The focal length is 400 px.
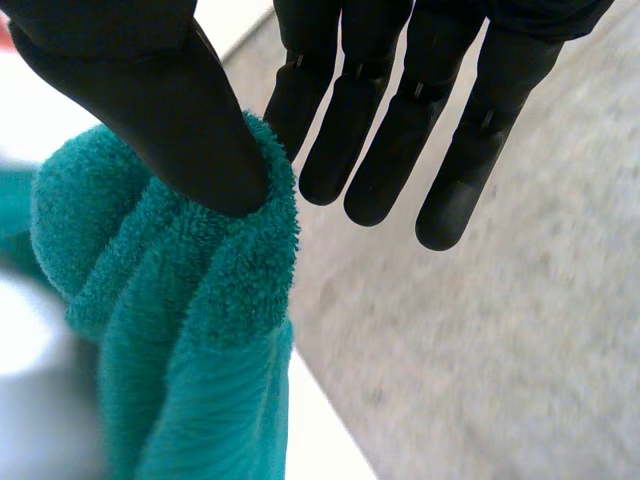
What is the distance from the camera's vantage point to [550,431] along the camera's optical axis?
0.518 m

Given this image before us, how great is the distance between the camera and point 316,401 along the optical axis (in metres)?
0.620

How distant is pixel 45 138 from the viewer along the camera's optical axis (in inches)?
22.04

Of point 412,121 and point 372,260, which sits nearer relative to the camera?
point 412,121

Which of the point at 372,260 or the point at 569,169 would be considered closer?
the point at 569,169

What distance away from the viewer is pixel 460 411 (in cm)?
56.8

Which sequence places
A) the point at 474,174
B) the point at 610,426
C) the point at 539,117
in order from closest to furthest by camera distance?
the point at 474,174 → the point at 610,426 → the point at 539,117

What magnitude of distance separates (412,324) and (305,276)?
207 millimetres

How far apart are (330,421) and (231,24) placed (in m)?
0.836

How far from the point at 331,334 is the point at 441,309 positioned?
188 mm

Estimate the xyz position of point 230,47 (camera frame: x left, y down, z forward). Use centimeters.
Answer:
(20.1, -44.2, 91.4)

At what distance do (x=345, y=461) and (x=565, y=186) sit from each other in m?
0.504

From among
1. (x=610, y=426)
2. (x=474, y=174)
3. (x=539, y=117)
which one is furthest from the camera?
(x=539, y=117)

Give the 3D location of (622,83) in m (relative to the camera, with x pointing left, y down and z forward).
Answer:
(-0.430, -0.215, 0.548)

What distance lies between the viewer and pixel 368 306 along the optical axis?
65.8 centimetres

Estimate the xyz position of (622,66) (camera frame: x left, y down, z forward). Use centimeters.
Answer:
(-43.2, -24.1, 55.2)

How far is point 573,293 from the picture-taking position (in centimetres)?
53.5

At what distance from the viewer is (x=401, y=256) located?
2.142 feet

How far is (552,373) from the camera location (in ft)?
1.737

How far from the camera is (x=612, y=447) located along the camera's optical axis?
0.487m

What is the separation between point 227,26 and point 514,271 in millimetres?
778

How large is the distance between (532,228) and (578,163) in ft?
0.365
